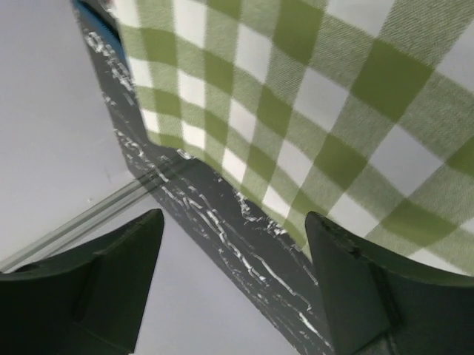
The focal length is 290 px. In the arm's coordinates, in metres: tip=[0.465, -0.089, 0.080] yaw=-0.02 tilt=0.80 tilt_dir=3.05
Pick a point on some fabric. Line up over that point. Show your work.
Fabric: pixel (329, 107)
Where the gripper would land: (306, 162)
Error right in the picture: about 0.006 m
Error up in the picture: about 0.042 m
Picture right, in the arm's axes = (cos(yaw), sin(yaw)) = (cos(-0.02), sin(-0.02)) = (1.000, -0.020)
Picture up, in the arm's axes = (-sin(yaw), cos(yaw)) = (0.020, 1.000)
Move = error right * picture right + error up * picture up = 0.006 * (1.000, -0.020) + 0.042 * (0.020, 1.000) = (0.007, 0.042) m
New position = tip + move = (0.465, -0.089) + (0.007, 0.042) = (0.472, -0.047) m
Length of the move = sqrt(0.007^2 + 0.042^2) = 0.043 m
Lined up before moving (within 0.02 m)? 0.043 >= 0.02, so no
